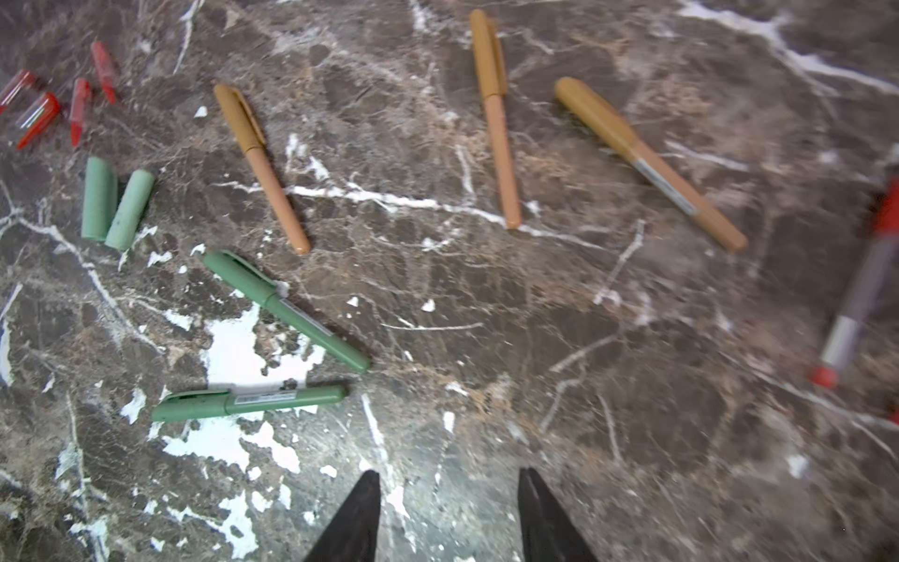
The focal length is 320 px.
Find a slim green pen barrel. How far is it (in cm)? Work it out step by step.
Position in the image: (279, 307)
Opposite edges: (268, 300), (368, 368)
Apparent size = sqrt((368 - 268)**2 + (368 - 300)**2) = 121 px
Real size ~ 8.0 cm
Distance from the camera = focal length * real size / apparent size = 320 * 8.0 / 121 = 21.2 cm
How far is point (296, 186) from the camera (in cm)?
22.8
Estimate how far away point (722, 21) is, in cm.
19.5
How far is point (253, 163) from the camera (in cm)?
22.2
